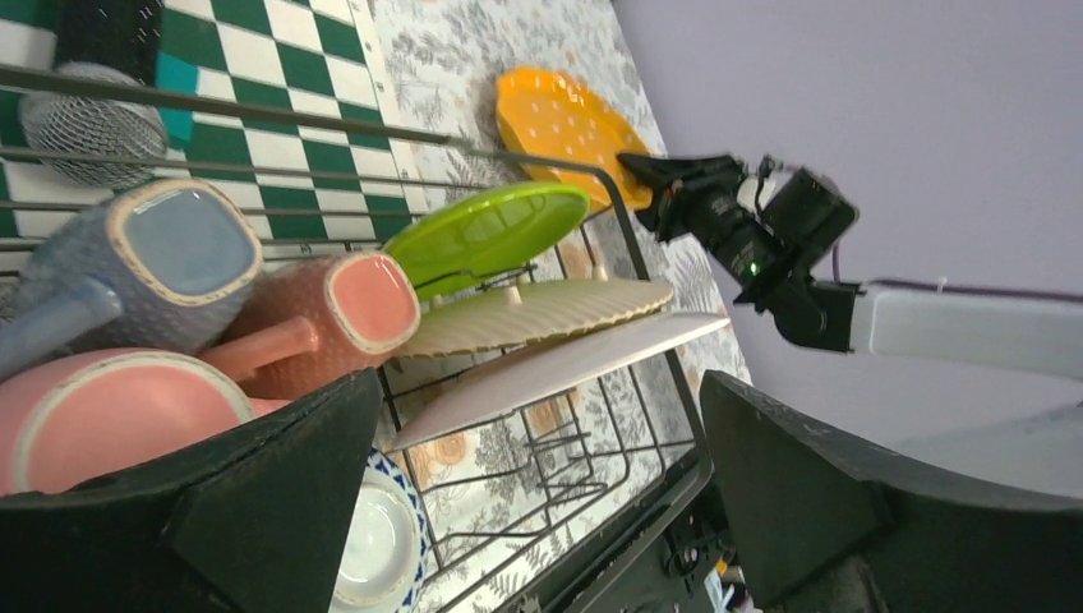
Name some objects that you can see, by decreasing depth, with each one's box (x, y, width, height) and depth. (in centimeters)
metal dish rack: [0, 65, 711, 545], 46.5 cm
green checkered cloth: [0, 0, 427, 259], 39.0 cm
green plate: [384, 183, 206, 117], 30.4 cm
beige plate: [395, 280, 278, 76], 27.0 cm
black microphone: [19, 0, 150, 189], 25.5 cm
white plate: [393, 313, 336, 137], 25.1 cm
white plate: [329, 450, 100, 163], 23.5 cm
pink mug: [201, 252, 219, 148], 21.8 cm
blue-gray mug: [0, 179, 263, 202], 17.4 cm
pink mug: [0, 349, 286, 147], 13.4 cm

